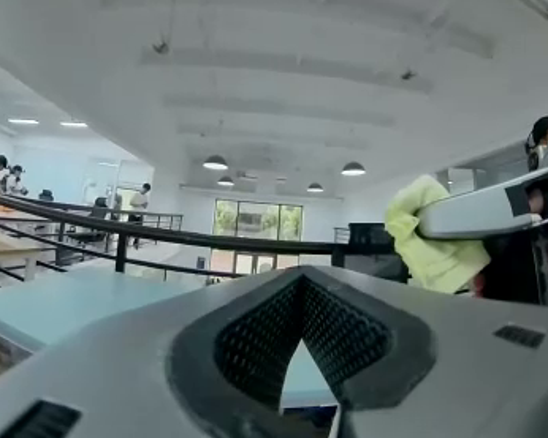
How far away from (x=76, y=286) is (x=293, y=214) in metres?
6.933

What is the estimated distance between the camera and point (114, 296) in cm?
86.5

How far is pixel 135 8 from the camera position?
76.90 inches

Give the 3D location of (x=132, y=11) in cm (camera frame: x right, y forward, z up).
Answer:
(-187.9, 200.1, 267.0)

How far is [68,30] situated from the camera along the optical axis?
1.501 meters

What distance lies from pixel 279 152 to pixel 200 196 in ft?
9.392

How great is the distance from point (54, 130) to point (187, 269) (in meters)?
5.767

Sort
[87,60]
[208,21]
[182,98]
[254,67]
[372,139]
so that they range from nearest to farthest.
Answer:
[87,60] → [208,21] → [254,67] → [182,98] → [372,139]

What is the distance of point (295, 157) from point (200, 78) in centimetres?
400.0

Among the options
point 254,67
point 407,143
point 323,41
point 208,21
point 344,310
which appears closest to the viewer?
point 344,310

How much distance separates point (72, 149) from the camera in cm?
432.3

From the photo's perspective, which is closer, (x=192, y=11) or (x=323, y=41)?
(x=192, y=11)

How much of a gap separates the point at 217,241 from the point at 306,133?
5.101 metres

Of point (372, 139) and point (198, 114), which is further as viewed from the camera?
point (372, 139)

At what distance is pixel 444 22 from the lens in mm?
2200

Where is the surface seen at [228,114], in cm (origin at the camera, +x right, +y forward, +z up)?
(-103.0, 502.5, 239.5)

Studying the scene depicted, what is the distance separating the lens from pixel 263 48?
3.137 meters

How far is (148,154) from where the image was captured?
4.698m

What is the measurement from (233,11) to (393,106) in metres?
3.896

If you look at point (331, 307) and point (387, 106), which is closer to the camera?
point (331, 307)

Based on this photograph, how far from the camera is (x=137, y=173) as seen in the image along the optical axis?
16.576ft

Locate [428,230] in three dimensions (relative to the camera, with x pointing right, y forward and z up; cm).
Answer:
(10.6, 15.6, -1.2)

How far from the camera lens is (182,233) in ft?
4.808
